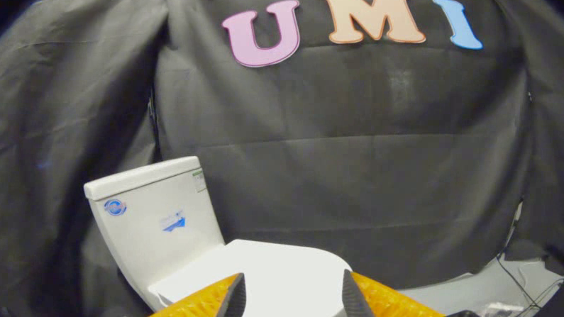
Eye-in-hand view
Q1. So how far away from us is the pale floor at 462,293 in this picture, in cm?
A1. around 50.8 centimetres

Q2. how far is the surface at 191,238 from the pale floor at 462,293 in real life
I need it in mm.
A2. around 954 millimetres

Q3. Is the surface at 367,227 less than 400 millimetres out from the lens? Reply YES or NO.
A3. NO

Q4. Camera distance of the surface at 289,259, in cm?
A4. around 47.1 centimetres

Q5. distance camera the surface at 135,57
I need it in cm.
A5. around 68.1 centimetres

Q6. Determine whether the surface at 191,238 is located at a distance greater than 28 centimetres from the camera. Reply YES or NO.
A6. YES

